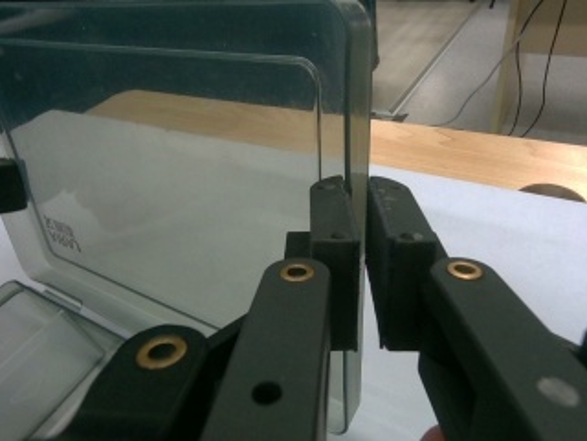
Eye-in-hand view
(1) Which one is closer to the lens, point x=57, y=234 or the lid at x=167, y=166, in this image?
a) the lid at x=167, y=166
b) point x=57, y=234
Solution: a
(2) Please report the distance between the lens and point x=290, y=122.
a) 123 mm
b) 189 mm
Solution: a
(3) quick q: point x=41, y=423 under 96 mm from the cam?
a) Yes
b) No
Solution: b
(4) I want to know how far point x=408, y=65 is from the camera.
a) 3152 mm
b) 2052 mm
c) 4843 mm
d) 7440 mm
Solution: b
